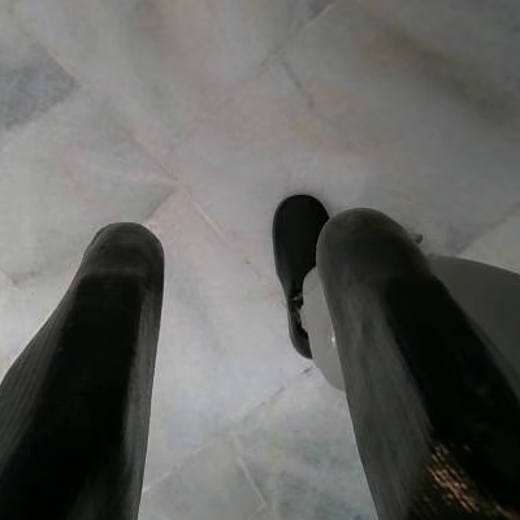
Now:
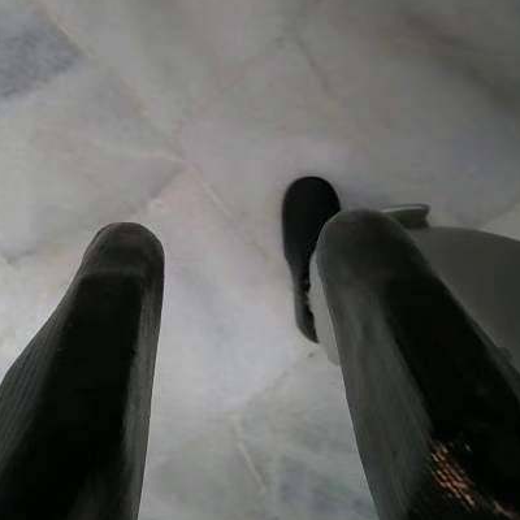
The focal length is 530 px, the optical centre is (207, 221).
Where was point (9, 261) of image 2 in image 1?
[15, 283]
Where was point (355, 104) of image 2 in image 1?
[341, 123]
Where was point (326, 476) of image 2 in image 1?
[326, 492]
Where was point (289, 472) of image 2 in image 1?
[288, 488]
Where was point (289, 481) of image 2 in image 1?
[288, 497]
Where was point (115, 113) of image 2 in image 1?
[109, 139]
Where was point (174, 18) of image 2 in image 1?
[164, 47]
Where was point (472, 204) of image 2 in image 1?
[463, 218]
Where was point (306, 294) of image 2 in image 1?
[298, 311]
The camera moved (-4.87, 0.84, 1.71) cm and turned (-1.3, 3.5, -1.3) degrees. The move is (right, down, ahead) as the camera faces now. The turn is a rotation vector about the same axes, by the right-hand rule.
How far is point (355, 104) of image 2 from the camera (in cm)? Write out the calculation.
Same point in image 1: (341, 123)
Lens distortion: small
Corrected for the turn = (341, 123) rotated by (1.3, -3.5, 1.3) degrees = (310, 115)
Disparity in x = 310 - 355 = -45 px
Pixels from centre = 310 - 207 = 103 px
Depth = (focal length × move right - pixels from centre × move ahead) / disparity = (530 × (-4.87) - 103 × 1.71) / (-45) = (-2581.1 - 176.13) / (-45) = -2757.23 / (-45) = 61.3 cm
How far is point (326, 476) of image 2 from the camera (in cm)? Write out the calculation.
Same point in image 1: (326, 492)
Lens distortion: small
Corrected for the turn = (326, 492) rotated by (1.3, -3.5, 1.3) degrees = (285, 476)
Disparity in x = 285 - 326 = -41 px
Pixels from centre = 285 - 207 = 78 px
Depth = (focal length × move right - pixels from centre × move ahead) / disparity = (530 × (-4.87) - 78 × 1.71) / (-41) = (-2581.1 - 133.38) / (-41) = -2714.48 / (-41) = 66.2 cm
